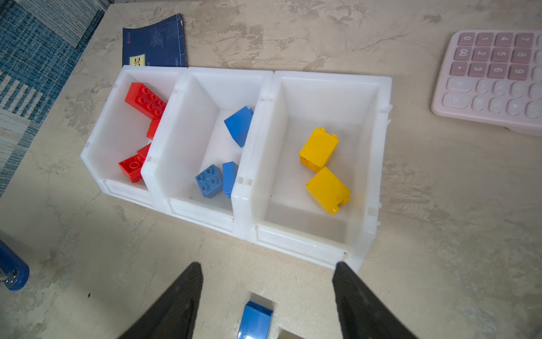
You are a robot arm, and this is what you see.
Q: If a strip of tape covers one side edge of the picture far enough to hide the yellow lego at [326, 188] but not the blue book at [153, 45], which edge is it on: left or right?
A) right
B) left
A: A) right
Q: Which of the yellow lego at [326, 188] or the blue book could a straight wire from the camera reach using the shorter length?
A) the yellow lego
B) the blue book
A: A) the yellow lego
Q: After swapping the blue book with the yellow lego at [326, 188], is the yellow lego at [326, 188] on the right or left side of the blue book, as seen by the camera?
A) left
B) right
A: A) left
Q: To make 'the blue book is ___ the camera than the yellow lego at [326, 188]' false, which would you put in the blank, closer to or farther from?
A) farther from
B) closer to
A: B) closer to
